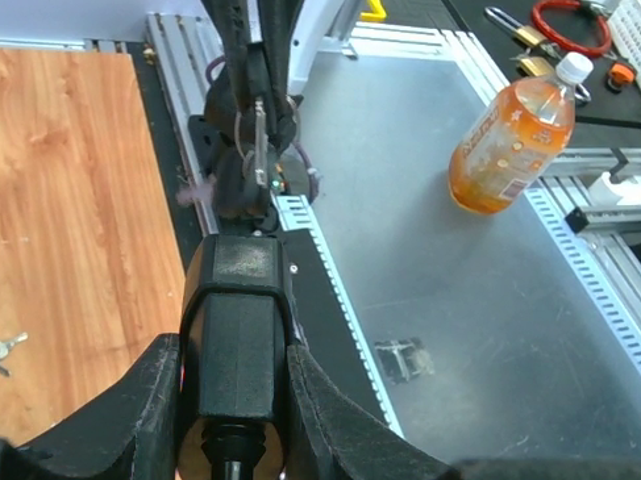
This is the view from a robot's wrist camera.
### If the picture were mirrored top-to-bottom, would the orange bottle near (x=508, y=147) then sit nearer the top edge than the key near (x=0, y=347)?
No

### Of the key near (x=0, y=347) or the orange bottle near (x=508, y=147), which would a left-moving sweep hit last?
The key

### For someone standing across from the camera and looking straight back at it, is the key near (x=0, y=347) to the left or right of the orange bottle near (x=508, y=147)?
Right

